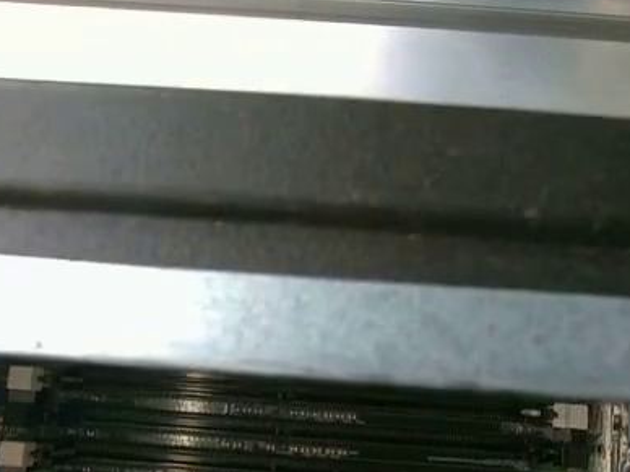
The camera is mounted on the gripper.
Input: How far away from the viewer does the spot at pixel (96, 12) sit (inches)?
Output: 9.7
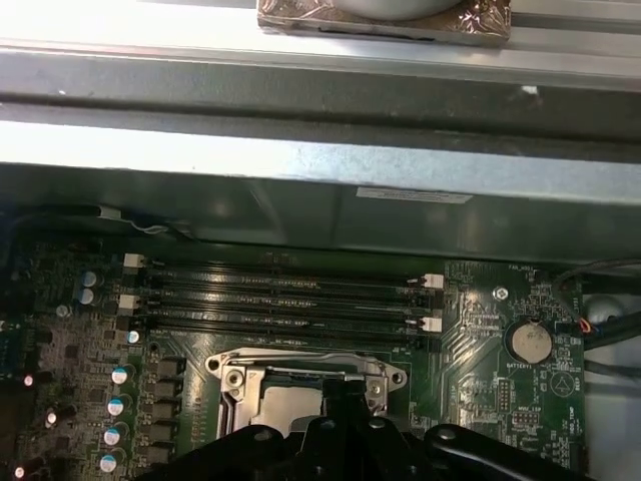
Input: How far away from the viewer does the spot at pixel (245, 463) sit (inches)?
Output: 3.6
